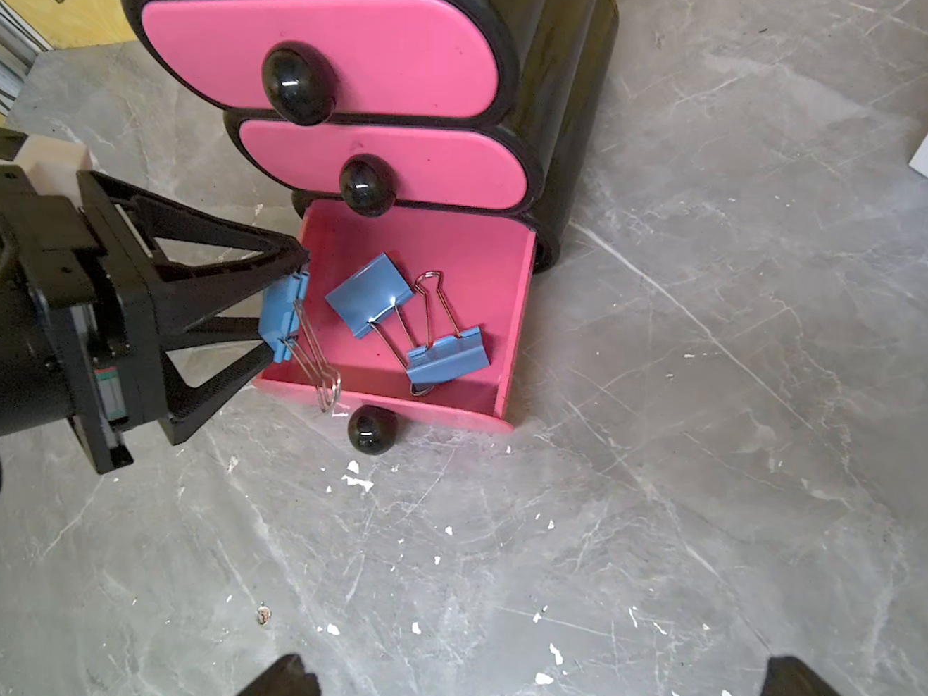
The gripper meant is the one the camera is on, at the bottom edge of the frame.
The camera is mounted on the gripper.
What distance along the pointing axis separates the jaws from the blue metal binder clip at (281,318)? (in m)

Still 0.175 meters.

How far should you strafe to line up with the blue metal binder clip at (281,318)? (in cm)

Just about 13.0 centimeters to the left.

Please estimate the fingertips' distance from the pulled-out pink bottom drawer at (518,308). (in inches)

The fingertips are 8.7 inches from the pulled-out pink bottom drawer at (518,308).

